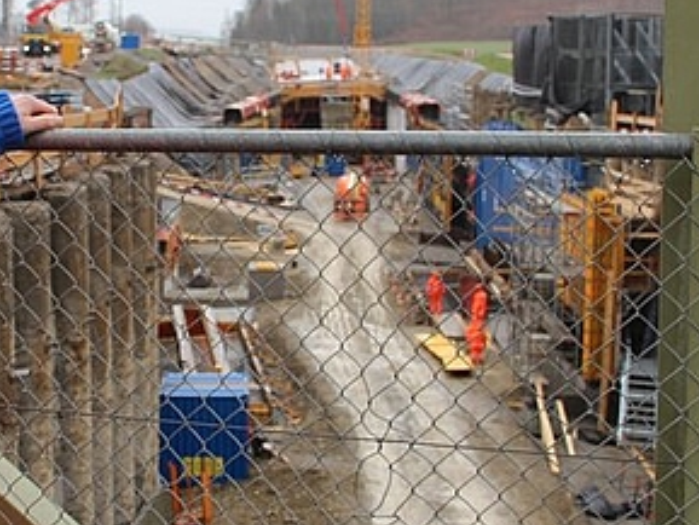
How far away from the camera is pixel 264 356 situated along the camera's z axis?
23237 mm

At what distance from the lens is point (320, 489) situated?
59.3 feet

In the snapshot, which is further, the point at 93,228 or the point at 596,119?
the point at 596,119

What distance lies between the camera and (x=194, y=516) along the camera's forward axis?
612 inches

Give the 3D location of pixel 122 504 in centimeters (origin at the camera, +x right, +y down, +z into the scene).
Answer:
(-272, 290, 1562)

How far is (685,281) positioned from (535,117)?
33739 mm

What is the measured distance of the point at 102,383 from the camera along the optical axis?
46.8 ft

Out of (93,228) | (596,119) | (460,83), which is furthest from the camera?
(460,83)

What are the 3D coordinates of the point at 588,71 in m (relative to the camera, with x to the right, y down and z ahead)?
(5.84, -4.70, 33.26)

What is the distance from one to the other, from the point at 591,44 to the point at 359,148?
103 ft

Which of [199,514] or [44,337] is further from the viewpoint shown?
[199,514]

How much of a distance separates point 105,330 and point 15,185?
2962 mm

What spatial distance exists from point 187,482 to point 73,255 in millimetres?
6026

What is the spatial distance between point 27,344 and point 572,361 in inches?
600

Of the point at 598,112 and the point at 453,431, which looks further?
the point at 598,112

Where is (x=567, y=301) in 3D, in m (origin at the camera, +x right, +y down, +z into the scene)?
(3.43, 0.62, 21.51)

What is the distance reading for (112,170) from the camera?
572 inches

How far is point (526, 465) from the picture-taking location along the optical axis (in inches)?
698

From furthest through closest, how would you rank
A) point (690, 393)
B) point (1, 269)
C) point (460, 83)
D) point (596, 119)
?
point (460, 83) > point (596, 119) > point (1, 269) > point (690, 393)

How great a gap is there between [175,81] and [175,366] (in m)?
47.5

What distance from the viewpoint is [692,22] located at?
2.46 m

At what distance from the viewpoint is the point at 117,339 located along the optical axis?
15.2 metres

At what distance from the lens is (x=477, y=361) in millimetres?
23502
